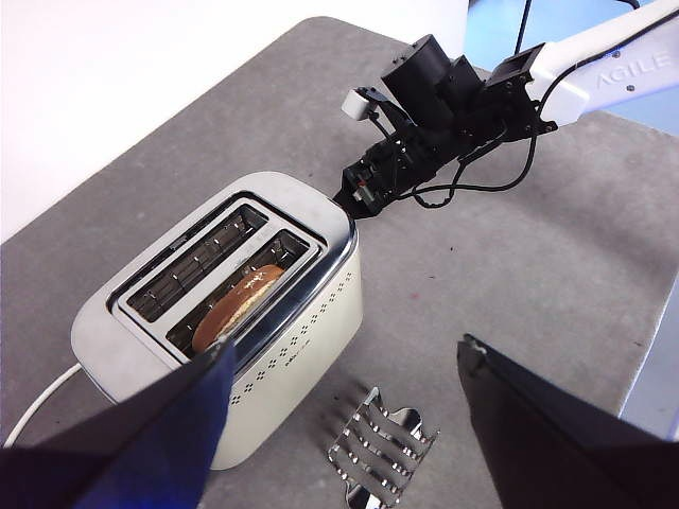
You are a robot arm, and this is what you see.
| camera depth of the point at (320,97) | 851 millimetres |
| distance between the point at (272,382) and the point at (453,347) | 235 millimetres |
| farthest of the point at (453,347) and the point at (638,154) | the point at (638,154) |
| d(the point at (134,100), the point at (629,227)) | 755 millimetres |
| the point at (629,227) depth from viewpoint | 646 millimetres |
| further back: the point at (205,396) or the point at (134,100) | the point at (134,100) |
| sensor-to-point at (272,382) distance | 427 millimetres |
